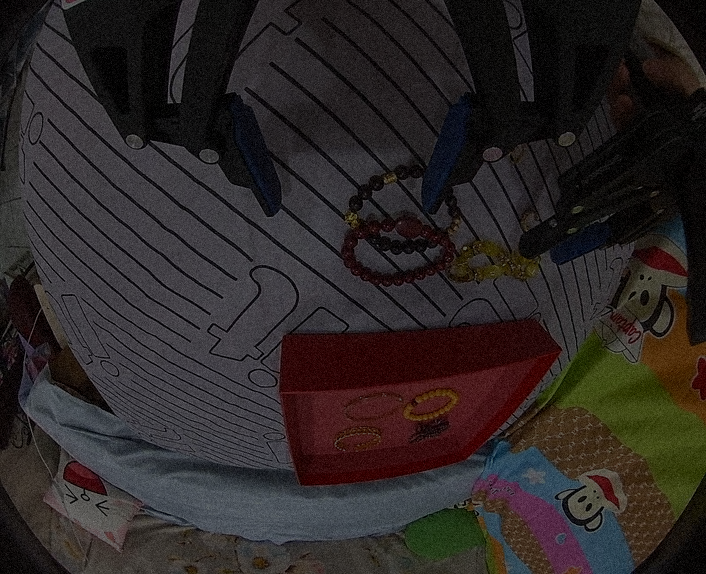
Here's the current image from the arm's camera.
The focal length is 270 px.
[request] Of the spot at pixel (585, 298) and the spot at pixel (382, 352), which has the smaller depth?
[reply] the spot at pixel (382, 352)
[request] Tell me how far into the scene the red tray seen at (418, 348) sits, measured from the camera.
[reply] 0.184 m
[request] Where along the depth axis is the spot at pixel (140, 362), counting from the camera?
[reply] 0.185 m
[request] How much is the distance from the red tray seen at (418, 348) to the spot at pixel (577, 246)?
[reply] 0.144 m
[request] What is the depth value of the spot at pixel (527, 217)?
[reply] 0.168 m
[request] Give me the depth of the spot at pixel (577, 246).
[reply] 0.149 m
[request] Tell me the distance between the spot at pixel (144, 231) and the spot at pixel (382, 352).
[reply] 0.175 m
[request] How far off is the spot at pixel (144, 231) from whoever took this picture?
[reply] 0.132 m
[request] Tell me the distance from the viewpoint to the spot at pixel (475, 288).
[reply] 0.195 m
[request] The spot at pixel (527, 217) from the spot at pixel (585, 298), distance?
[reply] 0.175 m
